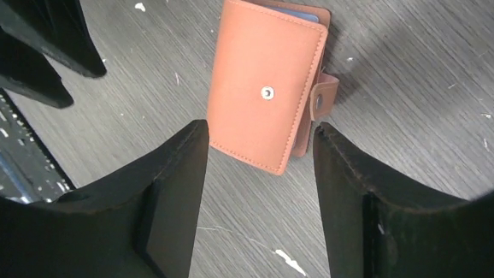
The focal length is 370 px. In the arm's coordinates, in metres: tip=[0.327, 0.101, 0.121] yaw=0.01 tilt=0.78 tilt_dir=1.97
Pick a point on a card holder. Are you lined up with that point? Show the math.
Card holder: pixel (271, 89)
Where the gripper would land if it went straight down: (308, 93)
Gap right in the picture ≈ -0.026 m
Gap up in the picture ≈ 0.000 m
Picture right, in the arm's axes = (cos(yaw), sin(yaw)) = (cos(0.01), sin(0.01)) = (1.000, 0.010)
Picture up, in the arm's axes = (-sin(yaw), cos(yaw)) = (-0.010, 1.000)
Move = gap right × picture right + gap up × picture up = -0.026 × (1.000, 0.010) + 0.000 × (-0.010, 1.000) = (-0.026, 0.000) m
Target = tip + move = (0.327, 0.101) + (-0.026, 0.000) = (0.301, 0.101) m
Distance to move = √((-0.026)² + 0.000²) = 0.026 m
Lined up (within 0.02 m)? 0.026 ≥ 0.02, so no
